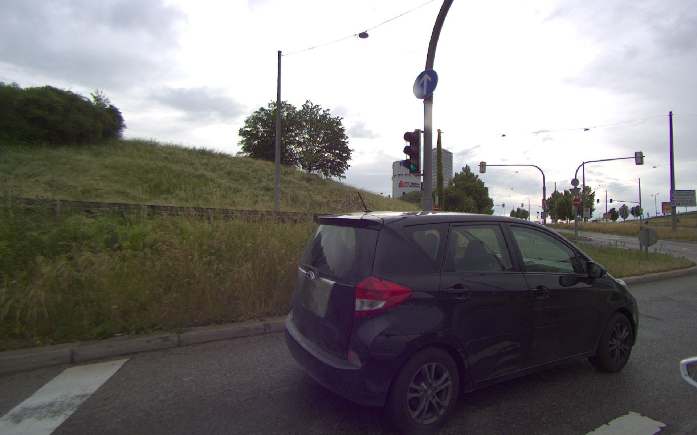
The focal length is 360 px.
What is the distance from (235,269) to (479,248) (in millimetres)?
3854

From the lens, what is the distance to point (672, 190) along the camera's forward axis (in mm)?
34975

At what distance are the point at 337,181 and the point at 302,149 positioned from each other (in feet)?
19.4

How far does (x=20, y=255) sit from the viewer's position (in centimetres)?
466

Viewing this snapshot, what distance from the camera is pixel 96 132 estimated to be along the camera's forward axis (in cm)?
2734

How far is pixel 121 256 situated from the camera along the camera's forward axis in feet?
15.6

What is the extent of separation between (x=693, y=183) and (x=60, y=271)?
47.1 meters

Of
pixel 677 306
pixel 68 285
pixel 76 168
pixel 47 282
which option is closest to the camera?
pixel 47 282

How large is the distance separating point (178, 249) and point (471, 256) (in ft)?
15.9

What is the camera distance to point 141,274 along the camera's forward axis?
5393 millimetres

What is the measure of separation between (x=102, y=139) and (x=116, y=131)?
2.46m

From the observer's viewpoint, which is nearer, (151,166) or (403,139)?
(403,139)

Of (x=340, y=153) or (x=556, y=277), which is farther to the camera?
(x=340, y=153)

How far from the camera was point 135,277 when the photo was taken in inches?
181

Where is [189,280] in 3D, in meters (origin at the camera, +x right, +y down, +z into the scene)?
(-2.34, 0.85, 5.18)

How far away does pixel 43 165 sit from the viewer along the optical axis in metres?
21.1

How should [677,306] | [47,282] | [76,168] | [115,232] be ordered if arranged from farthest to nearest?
[76,168]
[677,306]
[115,232]
[47,282]

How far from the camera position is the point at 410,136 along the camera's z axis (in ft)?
23.3

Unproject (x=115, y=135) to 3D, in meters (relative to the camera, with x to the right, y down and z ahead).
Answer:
(-20.22, -6.98, 30.73)

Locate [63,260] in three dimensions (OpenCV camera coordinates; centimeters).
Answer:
(-387, 52, 481)

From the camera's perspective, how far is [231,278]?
4934mm

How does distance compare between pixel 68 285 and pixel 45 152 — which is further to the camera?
pixel 45 152

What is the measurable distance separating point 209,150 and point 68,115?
11618mm
